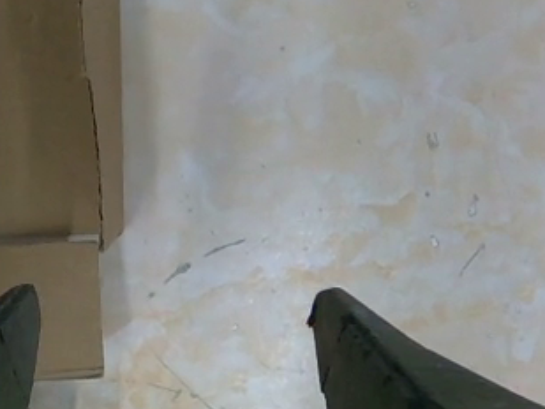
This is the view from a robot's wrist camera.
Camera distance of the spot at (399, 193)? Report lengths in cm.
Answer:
About 32.8 cm from the camera.
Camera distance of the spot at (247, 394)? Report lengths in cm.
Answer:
About 31.5 cm from the camera.
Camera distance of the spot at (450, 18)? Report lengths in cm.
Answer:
About 32.7 cm from the camera.
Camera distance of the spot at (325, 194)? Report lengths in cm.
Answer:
About 31.7 cm from the camera.
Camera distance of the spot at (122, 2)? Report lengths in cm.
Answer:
About 28.3 cm from the camera.
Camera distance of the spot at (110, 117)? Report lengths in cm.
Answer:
About 28.2 cm from the camera.
